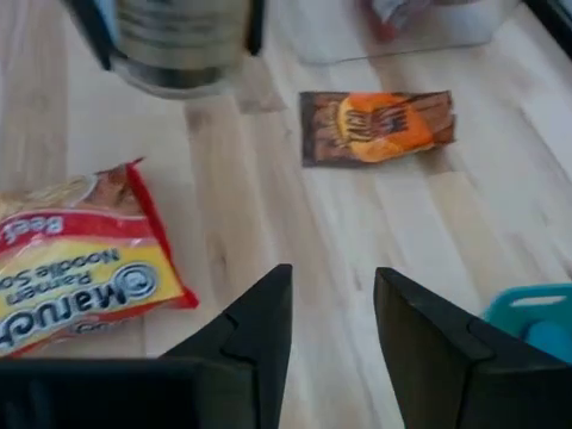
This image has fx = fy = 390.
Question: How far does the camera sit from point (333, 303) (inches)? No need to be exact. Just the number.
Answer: 10

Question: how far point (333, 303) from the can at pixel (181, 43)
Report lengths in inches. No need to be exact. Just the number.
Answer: 7

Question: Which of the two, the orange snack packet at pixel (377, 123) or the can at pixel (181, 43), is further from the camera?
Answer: orange snack packet

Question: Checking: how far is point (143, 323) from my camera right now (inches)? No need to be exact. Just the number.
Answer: 9

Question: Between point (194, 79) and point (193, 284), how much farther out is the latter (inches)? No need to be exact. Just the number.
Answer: 4

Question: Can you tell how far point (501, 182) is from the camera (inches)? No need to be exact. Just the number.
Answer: 12

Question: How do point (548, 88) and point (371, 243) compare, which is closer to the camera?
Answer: point (371, 243)

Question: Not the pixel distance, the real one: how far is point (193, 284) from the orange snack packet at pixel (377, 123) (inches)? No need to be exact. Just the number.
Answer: 8

